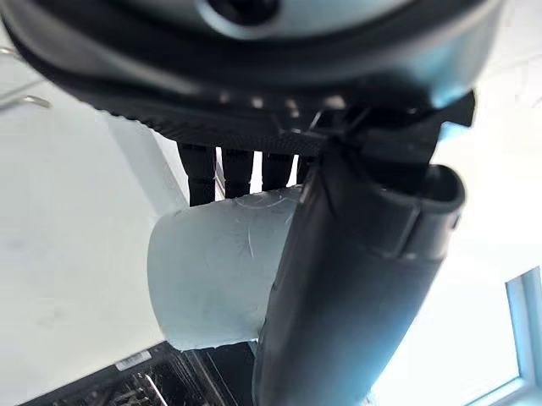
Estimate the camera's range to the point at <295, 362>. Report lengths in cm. 7.3 centimetres
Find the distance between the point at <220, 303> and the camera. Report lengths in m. 0.097 metres
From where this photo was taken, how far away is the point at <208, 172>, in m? 0.142 metres
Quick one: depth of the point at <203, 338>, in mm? 101 millimetres
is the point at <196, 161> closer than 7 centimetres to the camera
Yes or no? no
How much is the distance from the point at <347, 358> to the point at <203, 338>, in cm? 5.8 centimetres
